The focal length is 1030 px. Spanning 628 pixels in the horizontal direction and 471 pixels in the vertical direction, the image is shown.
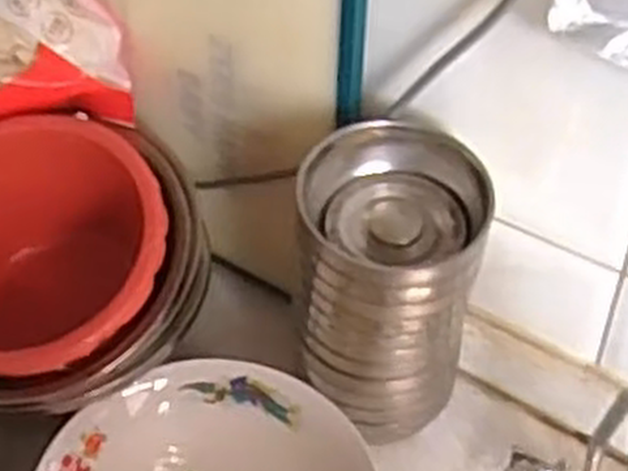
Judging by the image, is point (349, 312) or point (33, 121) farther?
point (33, 121)

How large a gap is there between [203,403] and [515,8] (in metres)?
0.358

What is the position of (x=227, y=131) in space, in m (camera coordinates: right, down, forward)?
(-0.066, -0.080, 0.778)

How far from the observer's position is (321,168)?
0.630 m

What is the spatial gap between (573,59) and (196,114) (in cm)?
31.6

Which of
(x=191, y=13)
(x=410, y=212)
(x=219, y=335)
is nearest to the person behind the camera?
(x=410, y=212)

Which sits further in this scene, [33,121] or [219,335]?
[219,335]

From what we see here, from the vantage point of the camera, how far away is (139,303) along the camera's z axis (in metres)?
0.684

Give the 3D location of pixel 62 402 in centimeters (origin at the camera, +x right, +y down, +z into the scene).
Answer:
(-17.5, 11.6, 71.3)

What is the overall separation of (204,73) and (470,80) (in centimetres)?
22.0

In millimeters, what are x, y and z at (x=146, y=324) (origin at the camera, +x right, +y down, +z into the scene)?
(-116, 61, 709)

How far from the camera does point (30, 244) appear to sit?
0.794m

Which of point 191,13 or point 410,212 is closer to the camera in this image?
point 410,212

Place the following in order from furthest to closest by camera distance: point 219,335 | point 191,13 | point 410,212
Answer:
point 219,335 > point 191,13 > point 410,212

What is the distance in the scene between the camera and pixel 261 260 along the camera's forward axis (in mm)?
841

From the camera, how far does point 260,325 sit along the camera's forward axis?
864 mm

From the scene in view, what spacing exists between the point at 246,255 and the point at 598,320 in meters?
0.277

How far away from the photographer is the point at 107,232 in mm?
835

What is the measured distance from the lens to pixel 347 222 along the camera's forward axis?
0.659 metres

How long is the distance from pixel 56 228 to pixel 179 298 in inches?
5.42

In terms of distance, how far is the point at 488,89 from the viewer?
24.57 inches

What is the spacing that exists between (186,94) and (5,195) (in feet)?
0.514

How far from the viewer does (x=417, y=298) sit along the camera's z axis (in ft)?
2.132
